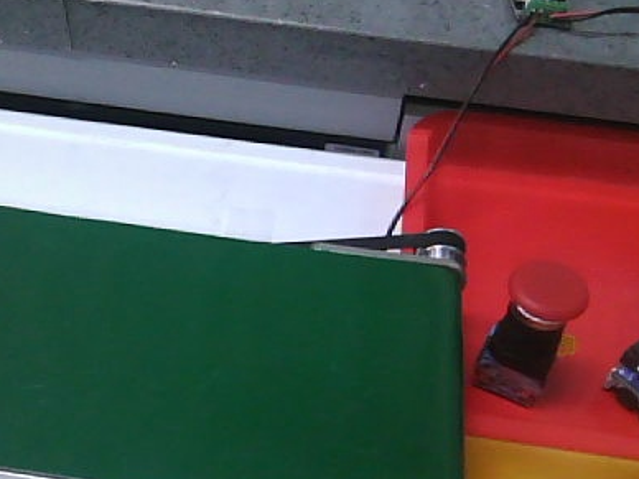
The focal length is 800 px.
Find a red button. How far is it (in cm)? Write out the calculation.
Position in the image: (549, 290)
Opposite edges: (512, 272), (585, 308)
Size in pixels = sqrt((585 - 512)^2 + (308 - 272)^2) = 81 px
Physical size ≈ 3.7 cm
Depth = focal length * physical size / size in pixels = 800 * 3.7 / 81 = 36.5 cm
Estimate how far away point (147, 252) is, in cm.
40.7
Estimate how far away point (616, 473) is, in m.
0.387
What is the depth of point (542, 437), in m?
0.390
